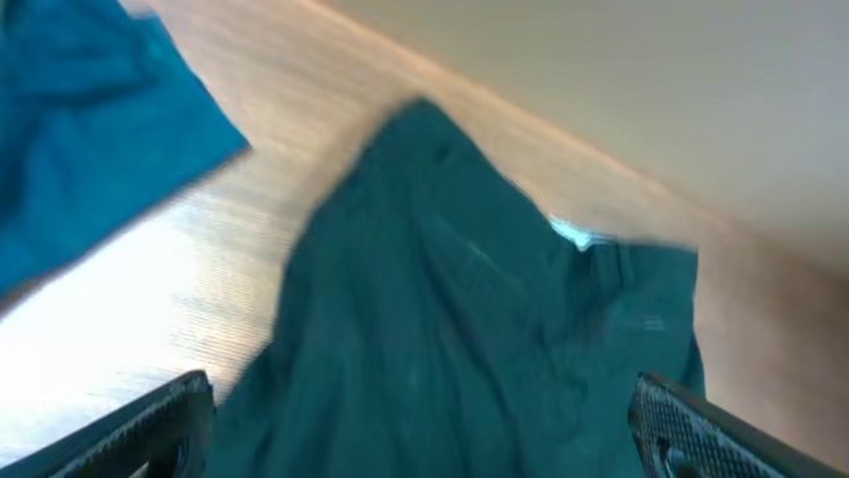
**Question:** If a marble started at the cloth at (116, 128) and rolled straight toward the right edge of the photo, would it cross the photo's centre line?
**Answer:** yes

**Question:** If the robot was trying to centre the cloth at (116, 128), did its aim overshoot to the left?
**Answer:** no

